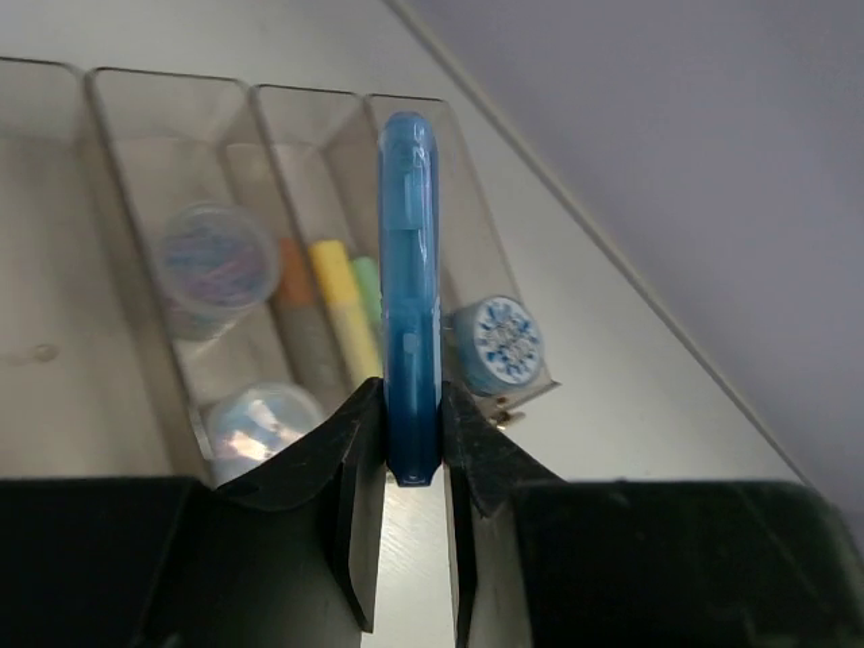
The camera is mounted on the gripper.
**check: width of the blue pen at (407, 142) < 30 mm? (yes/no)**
Yes

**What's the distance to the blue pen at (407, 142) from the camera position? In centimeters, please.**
The blue pen at (407, 142) sits about 12.2 cm away.

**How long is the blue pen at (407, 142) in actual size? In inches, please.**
About 3.3 in, I think.

